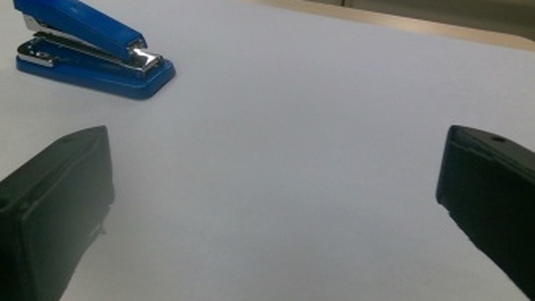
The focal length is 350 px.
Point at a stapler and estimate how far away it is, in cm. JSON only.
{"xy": [84, 51], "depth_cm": 26.9}
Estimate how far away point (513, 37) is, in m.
0.419
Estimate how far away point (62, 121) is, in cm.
23.6
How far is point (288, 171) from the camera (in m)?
0.202
